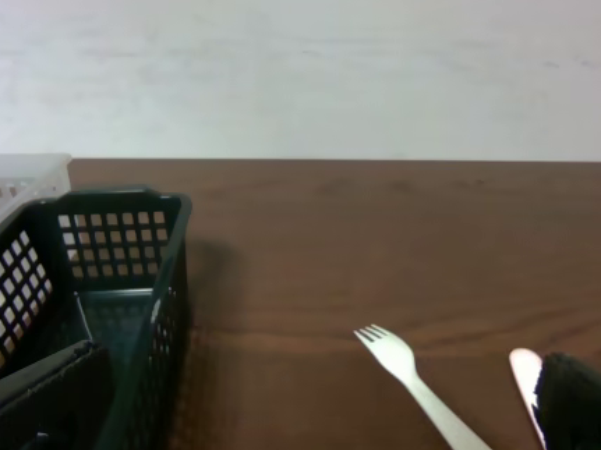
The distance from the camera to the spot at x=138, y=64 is 21.8 in.
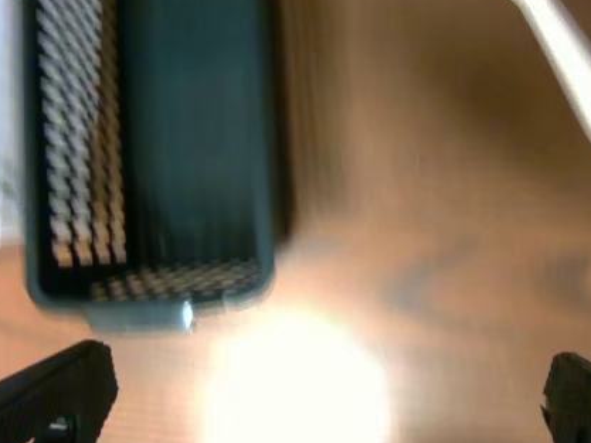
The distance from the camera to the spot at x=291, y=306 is 11.7 in.
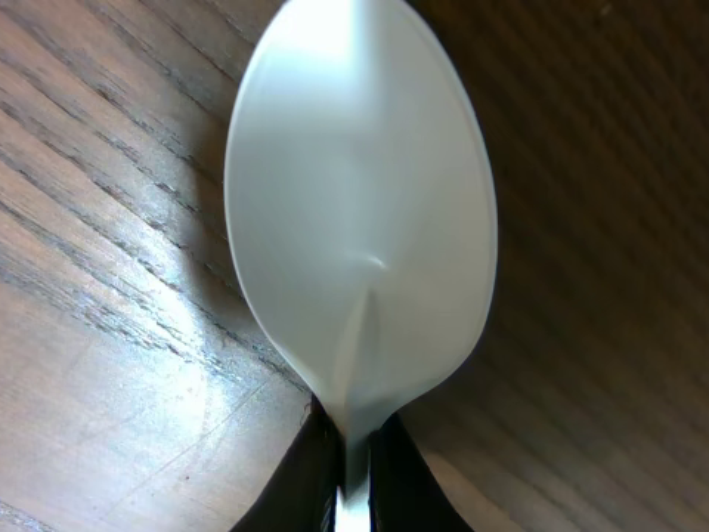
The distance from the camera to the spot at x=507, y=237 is 3.1 in.
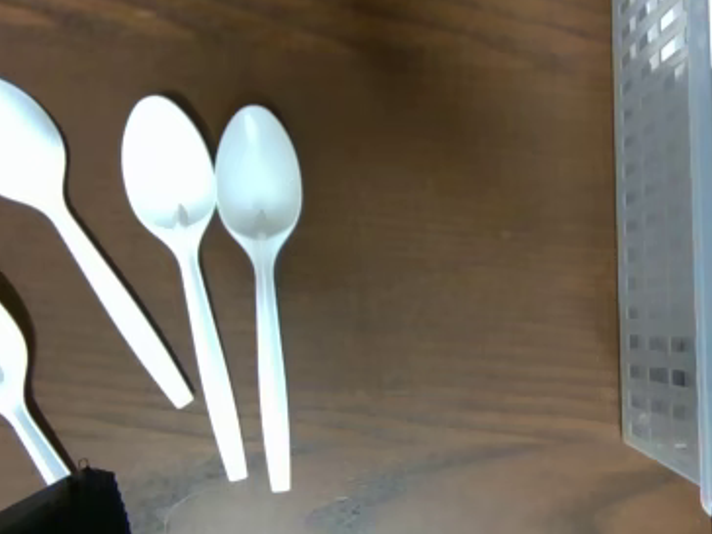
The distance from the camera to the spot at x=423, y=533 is 11.3 in.
